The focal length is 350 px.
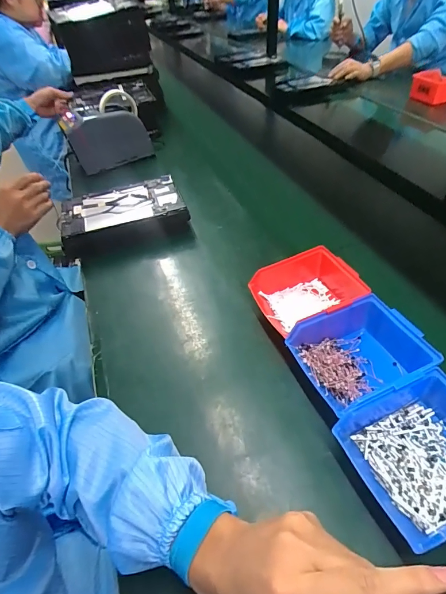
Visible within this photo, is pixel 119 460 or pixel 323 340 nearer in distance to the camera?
pixel 119 460

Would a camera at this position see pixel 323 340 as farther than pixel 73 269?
No

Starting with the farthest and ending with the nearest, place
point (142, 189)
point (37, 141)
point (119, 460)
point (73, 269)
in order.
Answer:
point (37, 141)
point (73, 269)
point (142, 189)
point (119, 460)

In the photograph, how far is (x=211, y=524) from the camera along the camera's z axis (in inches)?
10.82

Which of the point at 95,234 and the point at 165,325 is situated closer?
the point at 165,325

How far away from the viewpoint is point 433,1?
1255mm

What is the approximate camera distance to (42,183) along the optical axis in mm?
686

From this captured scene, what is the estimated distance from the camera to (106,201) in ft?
2.407

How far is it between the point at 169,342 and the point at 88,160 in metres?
0.702

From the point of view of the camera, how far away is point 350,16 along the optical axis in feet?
4.586

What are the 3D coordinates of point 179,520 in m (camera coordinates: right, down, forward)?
(-0.035, 0.178, 0.275)

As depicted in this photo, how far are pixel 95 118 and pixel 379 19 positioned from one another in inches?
54.90

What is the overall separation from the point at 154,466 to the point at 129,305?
1.121 ft

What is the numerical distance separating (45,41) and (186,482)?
199.8 centimetres

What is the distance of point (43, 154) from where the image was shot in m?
1.689

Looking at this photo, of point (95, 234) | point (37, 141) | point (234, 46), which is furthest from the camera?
point (234, 46)

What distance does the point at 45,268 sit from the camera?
0.796 metres

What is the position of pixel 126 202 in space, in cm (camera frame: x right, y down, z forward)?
(-20.0, -19.5, 71.3)

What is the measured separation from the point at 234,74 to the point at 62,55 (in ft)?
2.485

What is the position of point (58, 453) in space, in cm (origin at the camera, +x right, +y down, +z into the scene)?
(-15.4, 14.7, 32.4)

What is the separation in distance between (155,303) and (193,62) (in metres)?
1.920

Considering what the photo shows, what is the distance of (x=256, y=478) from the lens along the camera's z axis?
0.378 m

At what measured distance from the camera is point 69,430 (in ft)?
1.112
